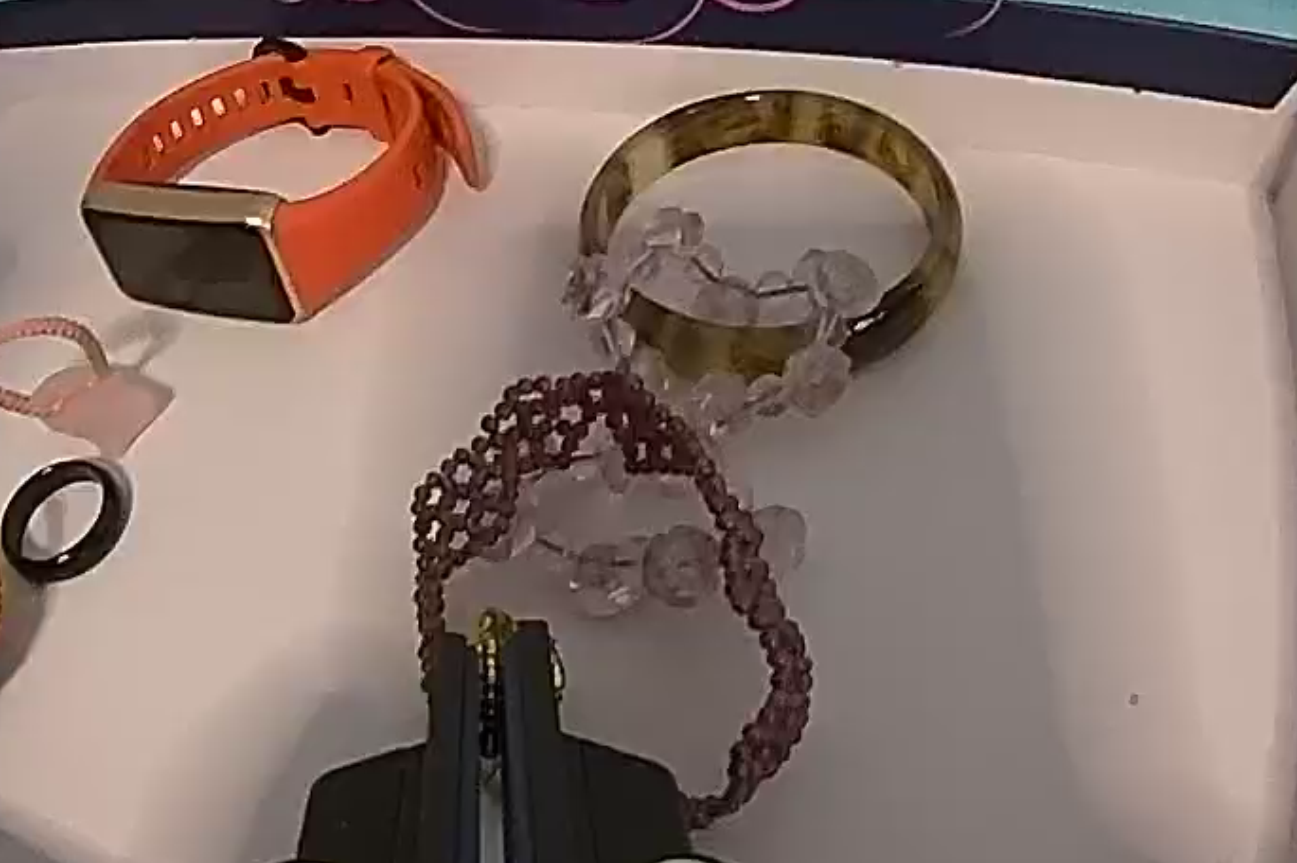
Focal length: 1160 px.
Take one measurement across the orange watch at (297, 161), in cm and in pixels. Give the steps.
True size ≈ 6.7 cm
Opposite edges: (127, 294), (417, 69)
Size in the image = √((417 - 127)² + (294 - 69)²) = 367 px
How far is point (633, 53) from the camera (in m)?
0.203
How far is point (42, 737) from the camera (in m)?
0.156
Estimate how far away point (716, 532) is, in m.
0.137
